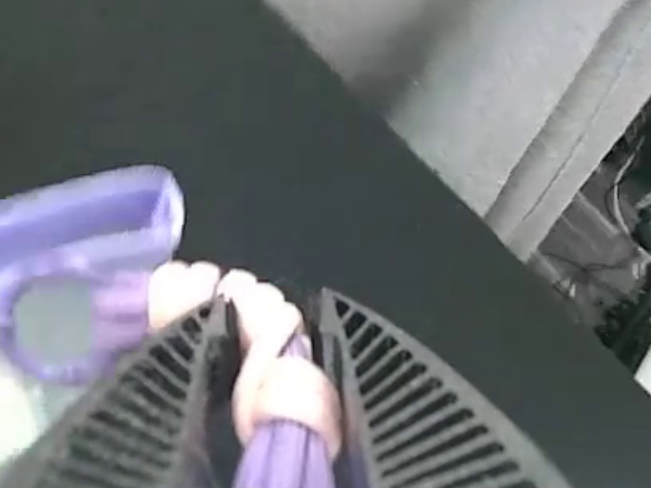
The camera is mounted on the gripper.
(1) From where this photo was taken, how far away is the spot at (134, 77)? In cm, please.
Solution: Around 37 cm.
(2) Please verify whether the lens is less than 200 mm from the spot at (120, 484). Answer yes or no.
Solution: yes
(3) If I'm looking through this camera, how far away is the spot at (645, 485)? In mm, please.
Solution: The spot at (645, 485) sits about 379 mm away.
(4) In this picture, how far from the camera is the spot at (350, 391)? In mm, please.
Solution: That's 109 mm.
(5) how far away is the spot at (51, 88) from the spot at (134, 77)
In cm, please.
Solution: I get 4 cm.
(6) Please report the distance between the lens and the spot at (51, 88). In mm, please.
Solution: The spot at (51, 88) sits about 350 mm away.
